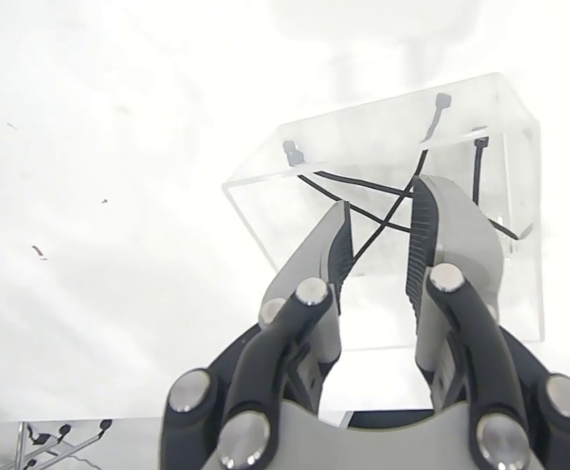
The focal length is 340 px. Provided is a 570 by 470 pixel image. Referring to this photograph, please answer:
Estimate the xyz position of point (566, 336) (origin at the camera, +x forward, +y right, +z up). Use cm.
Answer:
(16.6, 15.9, -6.0)

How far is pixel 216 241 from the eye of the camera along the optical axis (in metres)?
0.202

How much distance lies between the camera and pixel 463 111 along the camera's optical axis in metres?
0.108

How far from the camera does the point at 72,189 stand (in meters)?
0.208

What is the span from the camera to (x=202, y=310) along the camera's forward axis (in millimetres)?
254

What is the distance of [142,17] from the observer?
0.131 meters

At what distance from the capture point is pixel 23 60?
6.36 inches

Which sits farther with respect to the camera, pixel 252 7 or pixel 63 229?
pixel 63 229

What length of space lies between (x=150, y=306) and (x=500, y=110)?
245mm

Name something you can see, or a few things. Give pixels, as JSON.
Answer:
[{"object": "small clear box", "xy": [351, 127]}]

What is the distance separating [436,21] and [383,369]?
221 millimetres

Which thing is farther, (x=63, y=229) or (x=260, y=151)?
(x=63, y=229)

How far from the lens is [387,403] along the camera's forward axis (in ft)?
0.890

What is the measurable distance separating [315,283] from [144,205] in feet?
0.444

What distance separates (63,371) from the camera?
374 millimetres

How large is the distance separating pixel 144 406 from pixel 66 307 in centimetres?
14.6

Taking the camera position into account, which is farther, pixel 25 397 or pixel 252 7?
pixel 25 397

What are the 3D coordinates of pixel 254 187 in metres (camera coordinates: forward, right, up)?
(0.168, -0.012, 0.023)
